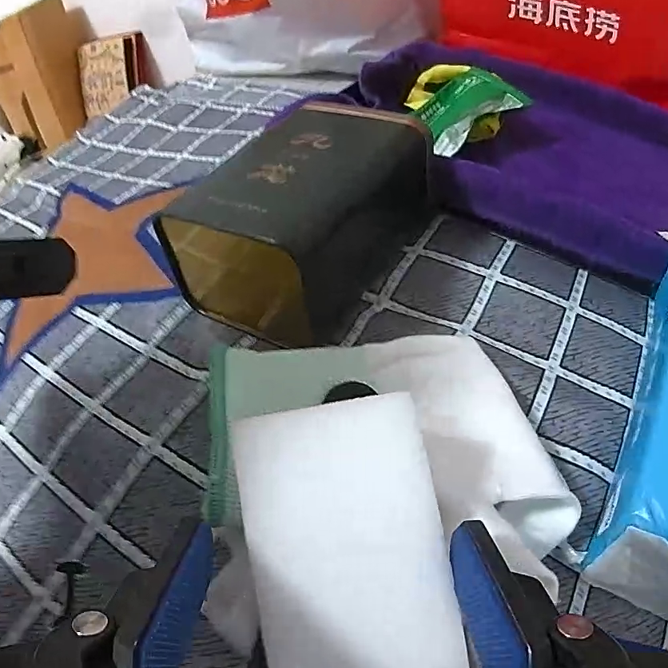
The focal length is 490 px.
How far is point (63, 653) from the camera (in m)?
0.063
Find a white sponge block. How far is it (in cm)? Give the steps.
Location: (344, 534)
Endpoints: (252, 573), (445, 539)
Size in the image = sqrt((445 - 252)^2 + (573 - 539)^2) = 196 px
Physical size ≈ 4.7 cm
Distance from the camera = focal length * physical size / size in the image = 490 * 4.7 / 196 = 11.8 cm
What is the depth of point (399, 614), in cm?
10.7
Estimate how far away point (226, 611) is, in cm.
15.1
